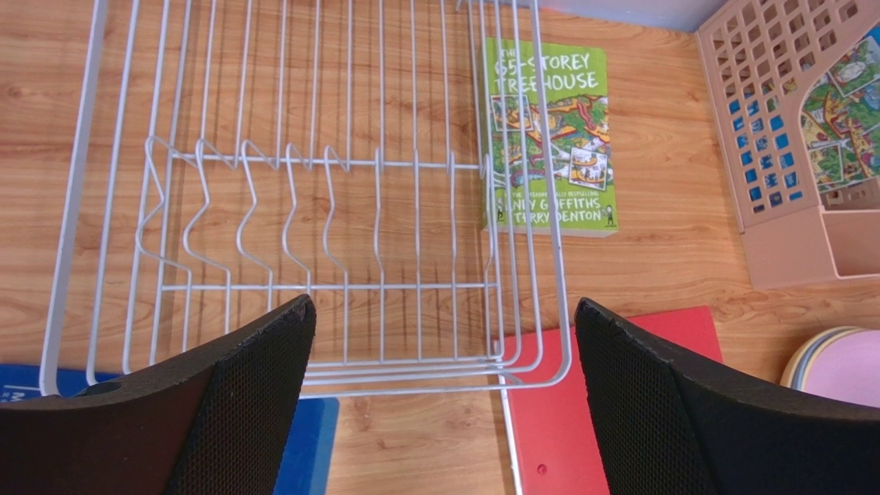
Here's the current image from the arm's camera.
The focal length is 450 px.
the green Treehouse book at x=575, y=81 left/right from fingers: 0.130 m right.
the rack at x=304, y=157 left-right relation to gripper: Left.
the rack at x=304, y=157 distance along gripper axis: 0.243 m.
